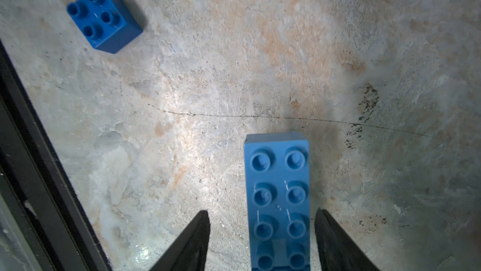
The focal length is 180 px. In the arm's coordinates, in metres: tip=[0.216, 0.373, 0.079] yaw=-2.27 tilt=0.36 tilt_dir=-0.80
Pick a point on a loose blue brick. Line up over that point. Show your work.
Loose blue brick: at (102, 18)
Where the gripper would land: (258, 220)
Offset right in the image ~ -0.109 m
Offset up in the image ~ 0.112 m
Image right, in the arm's axes = (cos(yaw), sin(yaw)) = (cos(-2.27), sin(-2.27)) = (-0.644, -0.765)
Image up, in the arm's axes = (-sin(yaw), cos(yaw)) = (0.765, -0.644)
Move = offset right * image right + offset up * image up = -0.109 * (-0.644, -0.765) + 0.112 * (0.765, -0.644) = (0.156, 0.011) m
New position = tip + move = (0.216, 0.373) + (0.156, 0.011) = (0.372, 0.384) m
Distance to move = sqrt(0.156**2 + 0.011**2) = 0.156 m
Lined up already (within 0.02 m)? 0.156 >= 0.02, so no
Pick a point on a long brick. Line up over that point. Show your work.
Long brick: at (277, 190)
Where the gripper would land: (258, 220)
Offset right in the image ~ 0.009 m
Offset up in the image ~ 0.019 m
Image right, in the arm's axes = (cos(yaw), sin(yaw)) = (cos(-2.27), sin(-2.27)) = (-0.644, -0.765)
Image up, in the arm's axes = (-sin(yaw), cos(yaw)) = (0.765, -0.644)
Move = offset right * image right + offset up * image up = 0.009 * (-0.644, -0.765) + 0.019 * (0.765, -0.644) = (0.009, -0.019) m
New position = tip + move = (0.216, 0.373) + (0.009, -0.019) = (0.225, 0.354) m
Distance to move = sqrt(0.009**2 + (-0.019)**2) = 0.021 m
Lined up already (within 0.02 m)? 0.021 >= 0.02, so no
